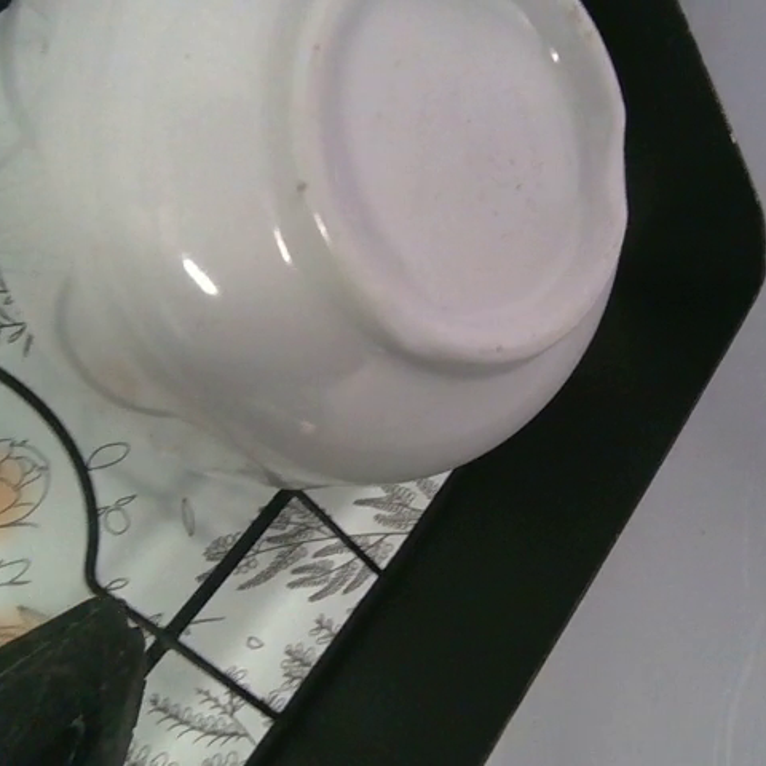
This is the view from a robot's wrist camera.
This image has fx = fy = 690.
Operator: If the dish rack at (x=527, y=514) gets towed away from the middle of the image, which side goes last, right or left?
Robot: left
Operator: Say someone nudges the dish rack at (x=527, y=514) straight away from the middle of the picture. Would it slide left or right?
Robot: right
